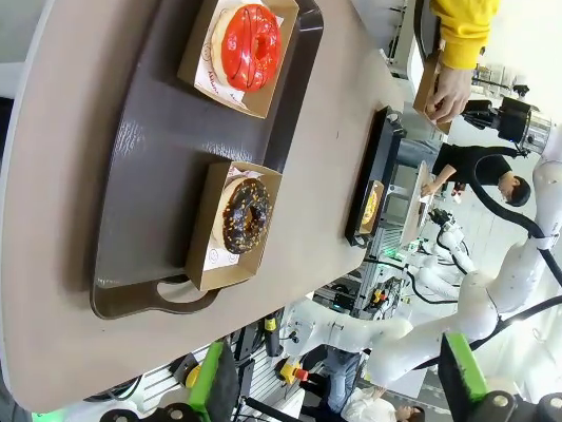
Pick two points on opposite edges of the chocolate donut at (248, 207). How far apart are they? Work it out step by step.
True size ≈ 9.1 cm
Edge pixels: (229, 250), (262, 184)
Size in the image = √((262 − 229)² + (250 − 184)²) = 74 px
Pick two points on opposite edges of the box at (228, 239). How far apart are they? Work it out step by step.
True size ≈ 15.1 cm
Edge pixels: (217, 287), (248, 162)
Size in the image = √((248 − 217)² + (287 − 162)²) = 129 px
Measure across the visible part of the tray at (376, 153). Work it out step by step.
True size ≈ 40.3 cm
Edge pixels: (357, 246), (391, 109)
Size in the image = √((391 − 357)² + (246 − 109)²) = 141 px
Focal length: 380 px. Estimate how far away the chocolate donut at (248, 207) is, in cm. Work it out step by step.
Depth = focal length × true size / size in the image = 380 × 9.1 / 74 = 46.7 cm
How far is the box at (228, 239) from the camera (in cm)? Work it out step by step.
Depth = focal length × true size / size in the image = 380 × 15.1 / 129 = 44.5 cm
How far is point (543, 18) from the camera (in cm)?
381.1
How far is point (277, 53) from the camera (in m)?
0.381
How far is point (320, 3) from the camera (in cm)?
51.8
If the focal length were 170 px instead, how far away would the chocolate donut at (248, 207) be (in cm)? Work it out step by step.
Depth = focal length × true size / size in the image = 170 × 9.1 / 74 = 20.9 cm
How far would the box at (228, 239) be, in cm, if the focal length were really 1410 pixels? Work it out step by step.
Depth = focal length × true size / size in the image = 1410 × 15.1 / 129 = 165.0 cm
